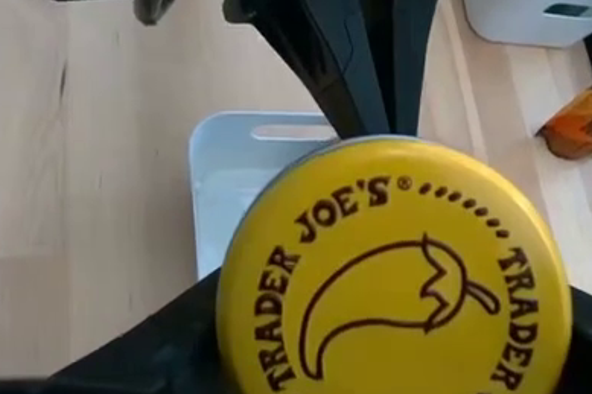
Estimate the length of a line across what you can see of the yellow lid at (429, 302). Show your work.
Physical size ~ 4.5 cm
Edges: (218, 305), (569, 301)
Apparent size = sqrt((569 - 218)**2 + (305 - 301)**2) = 351 px
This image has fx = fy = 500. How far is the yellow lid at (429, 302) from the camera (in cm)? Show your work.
Distance from the camera = focal length * physical size / apparent size = 500 * 4.5 / 351 = 6.4 cm
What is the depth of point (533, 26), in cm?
44.0
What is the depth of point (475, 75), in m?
0.448
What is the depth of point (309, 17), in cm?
13.5
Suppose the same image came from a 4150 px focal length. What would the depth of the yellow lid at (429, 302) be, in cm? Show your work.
Distance from the camera = focal length * physical size / apparent size = 4150 * 4.5 / 351 = 53.2 cm
